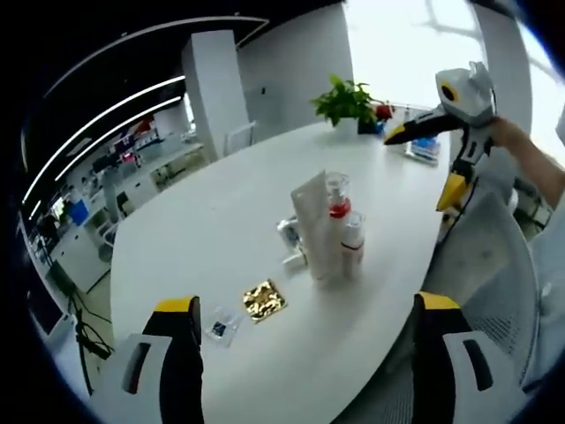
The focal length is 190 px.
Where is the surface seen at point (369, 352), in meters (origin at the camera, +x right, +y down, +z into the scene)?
(0.094, 0.186, 0.194)

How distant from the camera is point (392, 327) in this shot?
216 mm

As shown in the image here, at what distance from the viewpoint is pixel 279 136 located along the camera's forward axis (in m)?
1.29

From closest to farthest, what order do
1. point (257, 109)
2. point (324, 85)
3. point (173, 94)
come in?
point (324, 85) → point (257, 109) → point (173, 94)

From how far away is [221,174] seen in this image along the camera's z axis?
0.83 meters

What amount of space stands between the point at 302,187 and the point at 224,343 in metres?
0.26

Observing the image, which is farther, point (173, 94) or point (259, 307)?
point (173, 94)

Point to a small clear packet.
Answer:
[219,328]

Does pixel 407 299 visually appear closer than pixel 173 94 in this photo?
Yes

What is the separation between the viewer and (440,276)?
259mm

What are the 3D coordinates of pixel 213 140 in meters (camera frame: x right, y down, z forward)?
(-1.238, -1.085, 2.267)

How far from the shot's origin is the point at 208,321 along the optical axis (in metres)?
0.26

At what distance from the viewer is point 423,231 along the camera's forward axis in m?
0.35

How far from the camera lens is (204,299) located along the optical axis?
301 mm

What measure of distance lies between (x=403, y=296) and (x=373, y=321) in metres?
0.07

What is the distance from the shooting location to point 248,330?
247 mm

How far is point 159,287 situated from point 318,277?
375 mm

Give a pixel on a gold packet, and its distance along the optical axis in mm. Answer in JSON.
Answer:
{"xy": [264, 299], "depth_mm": 291}

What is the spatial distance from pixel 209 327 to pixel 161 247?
0.34 metres
